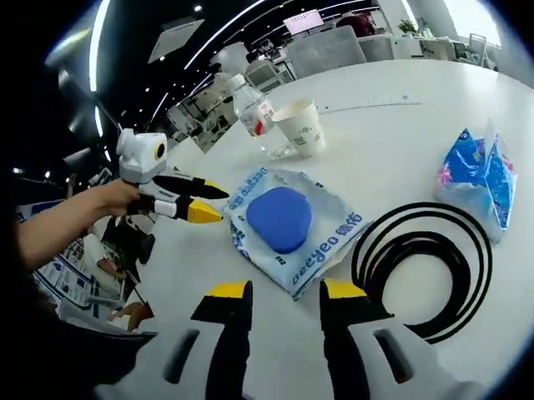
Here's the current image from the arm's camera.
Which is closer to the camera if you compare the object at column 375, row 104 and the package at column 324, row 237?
the package

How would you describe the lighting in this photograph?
Bright indoor lighting.

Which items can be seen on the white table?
The table holds a clear plastic bottle, a paper cup, a blue object on a printed wrapper, a coiled black cable and a shiny blue package.

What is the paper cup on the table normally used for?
It is normally used for holding beverages for drinking.

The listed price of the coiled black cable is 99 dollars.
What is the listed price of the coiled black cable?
The listed price of the coiled black cable is 99 dollars.

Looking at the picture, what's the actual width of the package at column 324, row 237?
12.8 centimetres

